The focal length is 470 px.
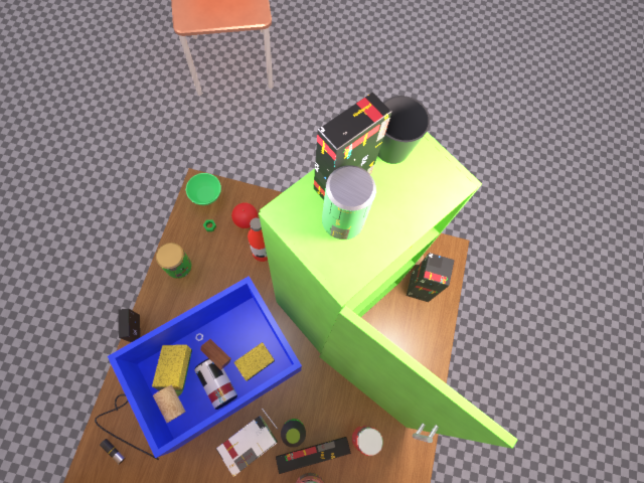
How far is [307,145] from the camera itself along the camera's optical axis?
2465mm

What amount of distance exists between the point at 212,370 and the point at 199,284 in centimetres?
26.3

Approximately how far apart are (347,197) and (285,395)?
82.2 cm

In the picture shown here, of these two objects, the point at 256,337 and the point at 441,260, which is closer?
the point at 441,260

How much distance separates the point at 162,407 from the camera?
3.665 ft

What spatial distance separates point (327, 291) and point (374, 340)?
99 mm

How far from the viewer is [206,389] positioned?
1215mm

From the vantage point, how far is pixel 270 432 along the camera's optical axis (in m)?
1.203

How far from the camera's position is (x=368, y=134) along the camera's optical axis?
0.611 m

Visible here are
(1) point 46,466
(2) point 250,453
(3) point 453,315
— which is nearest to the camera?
(2) point 250,453

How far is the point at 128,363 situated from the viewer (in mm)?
1200

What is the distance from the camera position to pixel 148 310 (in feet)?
4.364

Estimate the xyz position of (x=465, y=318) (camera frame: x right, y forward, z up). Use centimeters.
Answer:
(67.1, 220.6, -36.0)

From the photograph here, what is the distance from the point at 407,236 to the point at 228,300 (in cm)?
65.3

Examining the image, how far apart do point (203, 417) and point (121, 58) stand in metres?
2.129

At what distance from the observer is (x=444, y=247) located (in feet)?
4.713

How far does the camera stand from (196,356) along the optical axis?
1.292 meters

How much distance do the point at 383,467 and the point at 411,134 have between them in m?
0.891

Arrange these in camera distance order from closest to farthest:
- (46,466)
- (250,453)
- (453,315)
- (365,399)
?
(250,453), (365,399), (453,315), (46,466)

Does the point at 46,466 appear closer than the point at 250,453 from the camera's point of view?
No

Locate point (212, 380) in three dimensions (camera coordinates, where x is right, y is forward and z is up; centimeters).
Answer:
(-27.9, 121.1, -35.6)

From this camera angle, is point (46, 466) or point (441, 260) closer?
point (441, 260)

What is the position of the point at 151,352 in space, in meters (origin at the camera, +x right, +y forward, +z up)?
(-0.452, 1.258, -0.295)
